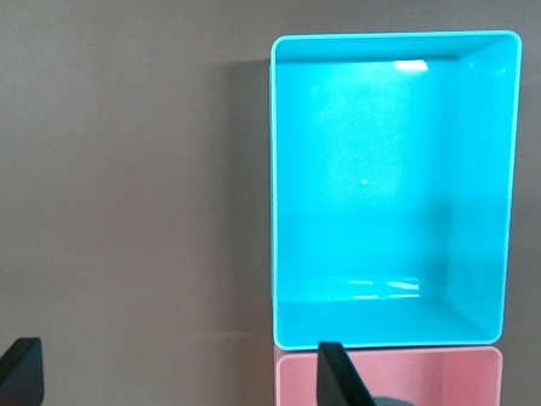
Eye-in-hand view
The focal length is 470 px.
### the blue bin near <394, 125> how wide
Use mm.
around 247 mm

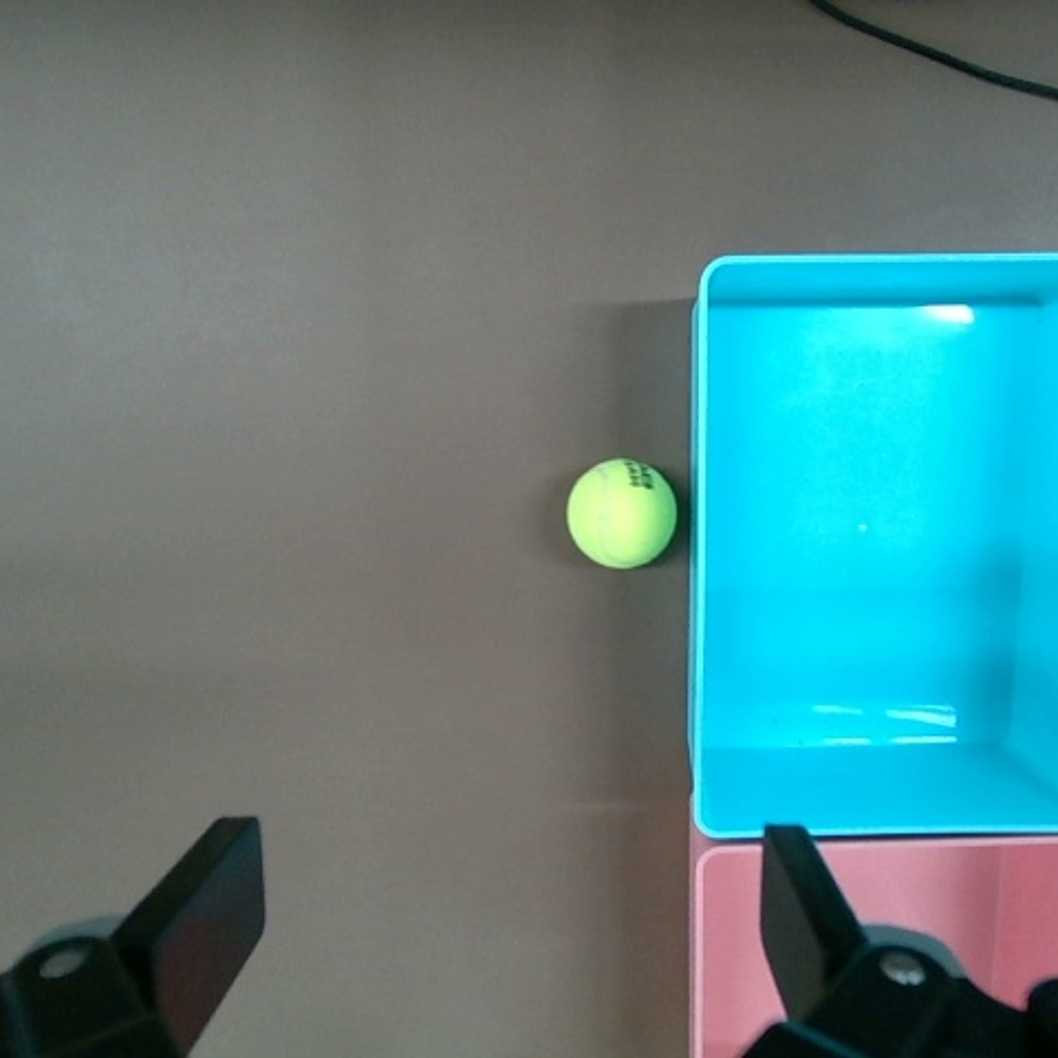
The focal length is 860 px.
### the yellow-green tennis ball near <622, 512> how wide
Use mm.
around 64 mm

